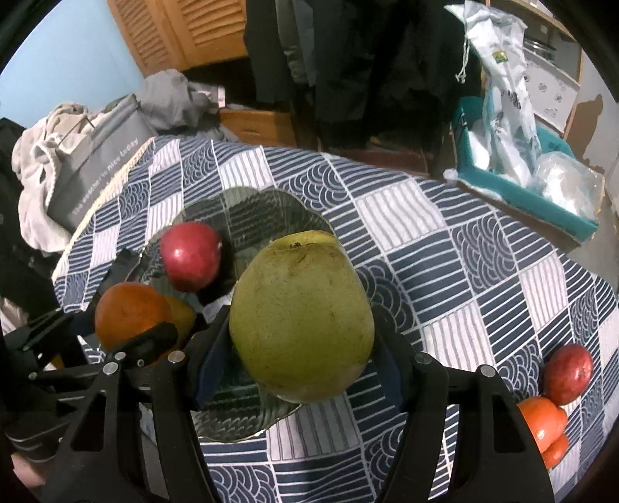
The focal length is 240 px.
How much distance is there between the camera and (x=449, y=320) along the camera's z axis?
0.169 m

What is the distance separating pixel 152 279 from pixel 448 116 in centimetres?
59.7

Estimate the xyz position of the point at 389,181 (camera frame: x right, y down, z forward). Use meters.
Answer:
(0.099, -0.076, 0.242)

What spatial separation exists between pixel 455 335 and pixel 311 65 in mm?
485

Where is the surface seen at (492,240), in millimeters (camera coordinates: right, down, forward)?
(203, -10, 190)

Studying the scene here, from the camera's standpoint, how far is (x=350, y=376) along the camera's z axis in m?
0.084

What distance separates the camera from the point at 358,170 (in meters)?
0.260

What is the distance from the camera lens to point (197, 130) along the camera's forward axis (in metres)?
0.699

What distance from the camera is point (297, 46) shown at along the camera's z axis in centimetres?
34.5

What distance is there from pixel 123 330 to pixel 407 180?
11.46 inches

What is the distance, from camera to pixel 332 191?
25.8cm

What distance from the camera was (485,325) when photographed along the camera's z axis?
0.166 m

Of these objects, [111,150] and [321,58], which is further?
[111,150]

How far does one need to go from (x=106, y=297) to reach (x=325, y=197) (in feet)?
0.753

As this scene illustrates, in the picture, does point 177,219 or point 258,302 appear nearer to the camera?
point 258,302

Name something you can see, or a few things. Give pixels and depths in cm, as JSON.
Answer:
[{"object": "blue-and-white patterned tablecloth", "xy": [444, 240], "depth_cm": 19.9}, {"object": "large green pear-shaped fruit", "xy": [302, 315], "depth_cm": 7.9}]

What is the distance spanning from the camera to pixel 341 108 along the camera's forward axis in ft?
1.312

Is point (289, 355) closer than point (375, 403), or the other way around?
point (289, 355)
